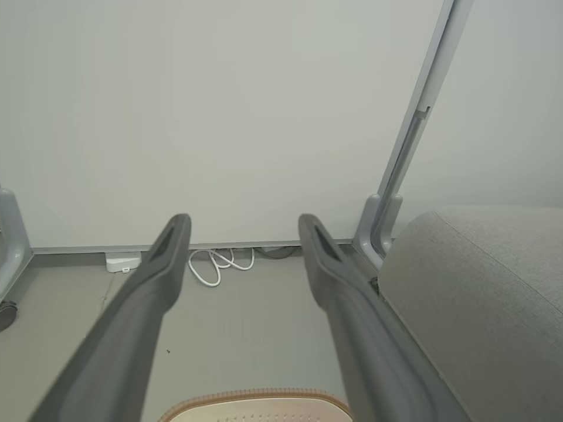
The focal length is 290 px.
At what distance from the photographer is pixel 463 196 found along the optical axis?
0.985m

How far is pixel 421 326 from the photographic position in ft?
1.865

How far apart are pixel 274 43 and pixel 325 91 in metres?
0.160

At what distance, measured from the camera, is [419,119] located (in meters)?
0.787

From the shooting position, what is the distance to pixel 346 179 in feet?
2.694

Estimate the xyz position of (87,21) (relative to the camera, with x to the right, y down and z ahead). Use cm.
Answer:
(-35.6, -35.2, 47.4)

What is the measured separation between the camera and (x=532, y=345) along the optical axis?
39.1 cm

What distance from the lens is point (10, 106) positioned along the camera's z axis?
50.1 cm

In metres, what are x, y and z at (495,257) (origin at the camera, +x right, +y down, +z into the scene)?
(0.341, 0.073, 0.481)

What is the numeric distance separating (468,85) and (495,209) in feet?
1.200

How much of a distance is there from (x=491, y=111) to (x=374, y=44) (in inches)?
17.07

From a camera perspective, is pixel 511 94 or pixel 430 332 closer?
pixel 430 332

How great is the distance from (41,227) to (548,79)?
1426 millimetres

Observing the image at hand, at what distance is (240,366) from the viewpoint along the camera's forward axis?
59.4 centimetres

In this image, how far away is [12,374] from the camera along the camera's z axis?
479 mm

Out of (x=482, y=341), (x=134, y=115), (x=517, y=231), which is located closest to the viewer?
(x=482, y=341)

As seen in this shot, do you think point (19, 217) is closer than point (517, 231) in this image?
No

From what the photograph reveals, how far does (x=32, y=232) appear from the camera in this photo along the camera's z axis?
0.644 m

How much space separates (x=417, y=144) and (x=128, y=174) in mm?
767

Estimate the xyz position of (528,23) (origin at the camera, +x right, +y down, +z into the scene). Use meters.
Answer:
(0.621, -0.473, 0.721)

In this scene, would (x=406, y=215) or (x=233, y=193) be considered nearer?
(x=233, y=193)

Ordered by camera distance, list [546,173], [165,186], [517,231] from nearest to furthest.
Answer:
[517,231], [165,186], [546,173]

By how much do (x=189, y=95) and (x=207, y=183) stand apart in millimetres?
214
